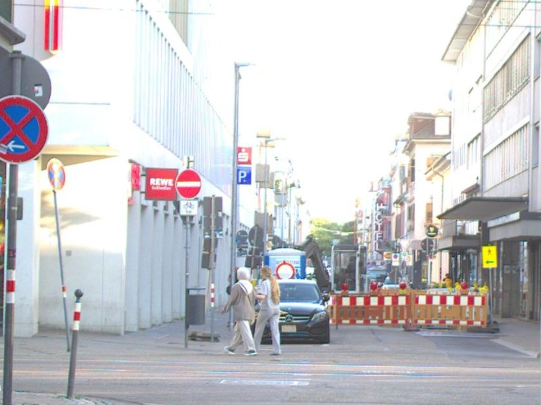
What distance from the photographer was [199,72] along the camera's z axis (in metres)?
65.9

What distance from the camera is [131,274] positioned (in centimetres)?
4786

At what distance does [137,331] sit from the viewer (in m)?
47.8

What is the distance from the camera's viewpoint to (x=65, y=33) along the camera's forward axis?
143ft

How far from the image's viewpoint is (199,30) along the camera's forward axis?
220 ft

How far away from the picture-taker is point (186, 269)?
63043 mm

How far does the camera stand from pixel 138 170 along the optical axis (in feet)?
157

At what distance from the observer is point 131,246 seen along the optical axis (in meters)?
47.9
